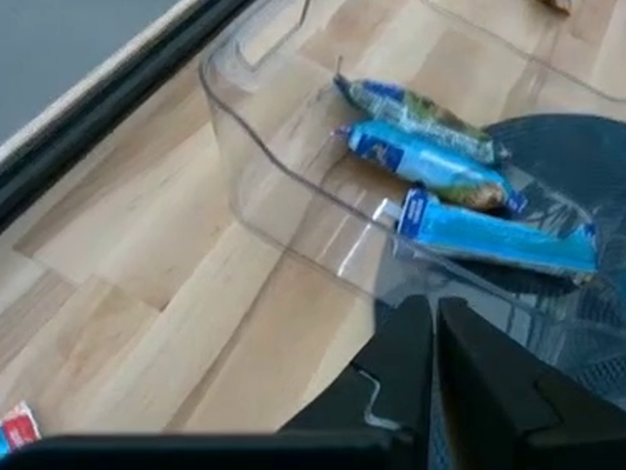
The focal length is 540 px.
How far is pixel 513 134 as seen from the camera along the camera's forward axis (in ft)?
1.301

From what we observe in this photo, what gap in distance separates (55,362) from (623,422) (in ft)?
0.918

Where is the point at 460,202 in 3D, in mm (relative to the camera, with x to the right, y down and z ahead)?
(95, -21, 337)

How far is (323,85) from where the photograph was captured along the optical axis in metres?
0.397

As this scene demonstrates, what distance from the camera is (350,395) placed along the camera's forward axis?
6.5cm

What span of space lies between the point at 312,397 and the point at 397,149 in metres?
0.158

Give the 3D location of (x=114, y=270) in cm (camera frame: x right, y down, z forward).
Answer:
(-10.6, 1.9, 30.9)

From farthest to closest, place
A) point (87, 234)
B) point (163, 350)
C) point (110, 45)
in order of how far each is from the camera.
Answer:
1. point (110, 45)
2. point (87, 234)
3. point (163, 350)

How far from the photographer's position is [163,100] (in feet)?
1.213

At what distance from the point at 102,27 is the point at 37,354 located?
1451 mm

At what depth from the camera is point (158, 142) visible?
1.159 ft

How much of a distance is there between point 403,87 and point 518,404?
0.375 m

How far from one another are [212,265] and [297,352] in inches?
2.74

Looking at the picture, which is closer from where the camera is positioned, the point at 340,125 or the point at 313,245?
the point at 313,245

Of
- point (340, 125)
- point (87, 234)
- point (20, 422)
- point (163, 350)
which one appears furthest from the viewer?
point (340, 125)

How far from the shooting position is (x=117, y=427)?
0.889 ft

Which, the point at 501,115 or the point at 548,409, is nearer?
the point at 548,409

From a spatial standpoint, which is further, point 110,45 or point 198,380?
point 110,45

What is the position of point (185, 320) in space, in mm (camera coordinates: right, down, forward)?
(-67, 46, 300)

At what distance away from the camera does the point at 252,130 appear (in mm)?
364

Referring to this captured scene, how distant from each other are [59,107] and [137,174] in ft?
0.204

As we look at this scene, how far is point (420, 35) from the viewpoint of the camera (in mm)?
441

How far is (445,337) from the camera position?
0.286 ft
